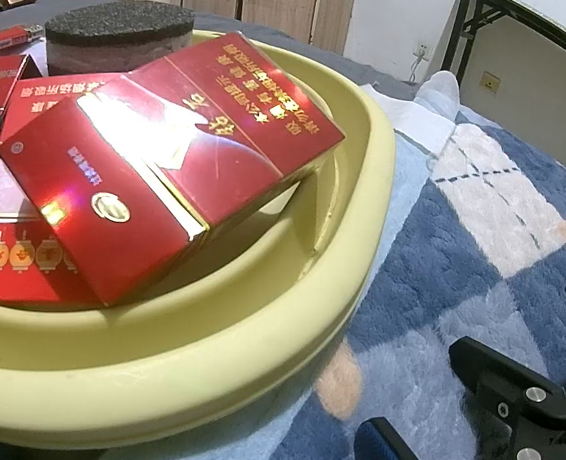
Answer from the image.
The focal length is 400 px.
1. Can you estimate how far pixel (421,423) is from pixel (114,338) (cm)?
Roughly 9.7 cm.
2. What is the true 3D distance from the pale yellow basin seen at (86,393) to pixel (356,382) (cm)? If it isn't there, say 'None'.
Roughly 8.4 cm.
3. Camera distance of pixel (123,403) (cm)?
Roughly 6.6 cm.
